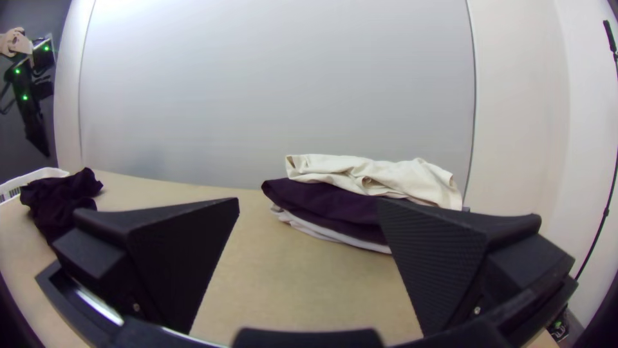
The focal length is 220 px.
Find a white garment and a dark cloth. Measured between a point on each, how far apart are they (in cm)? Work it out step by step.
White garment: at (415, 180), depth ≈ 30.0 cm
Dark cloth: at (342, 211), depth ≈ 32.6 cm
Gap in the image plane ≈ 11.8 cm
Depth gap = 32.6 - 30.0 = 2.6 cm
Total distance = sqrt(gap in the image plane^2 + depth gap^2) = sqrt(11.8^2 + 2.6^2) = 12.1 cm
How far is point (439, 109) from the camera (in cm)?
64.5
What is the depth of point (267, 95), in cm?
65.8
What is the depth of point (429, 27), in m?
0.59
